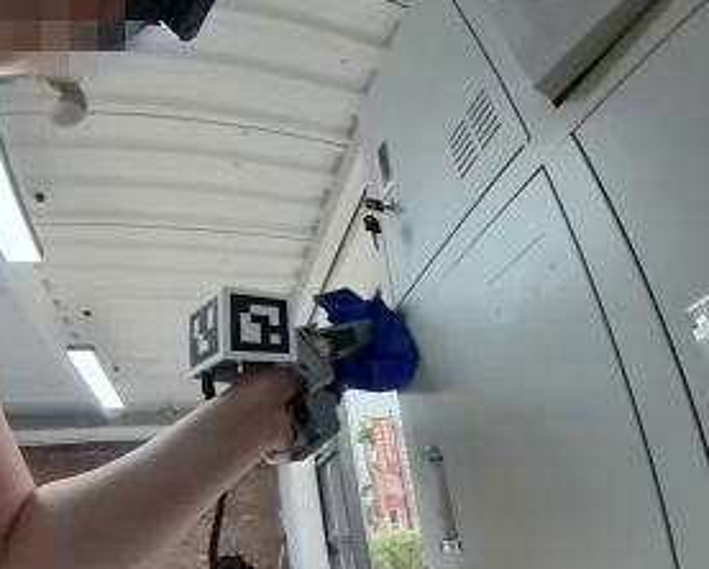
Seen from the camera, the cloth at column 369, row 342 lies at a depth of 44.0cm.
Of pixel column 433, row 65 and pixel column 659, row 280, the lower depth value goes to pixel column 659, row 280.
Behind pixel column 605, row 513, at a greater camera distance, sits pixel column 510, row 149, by 14.2cm.
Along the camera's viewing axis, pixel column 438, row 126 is 43.0cm out.
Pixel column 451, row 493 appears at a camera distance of 31.2cm.
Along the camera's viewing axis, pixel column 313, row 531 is 340.8cm out.
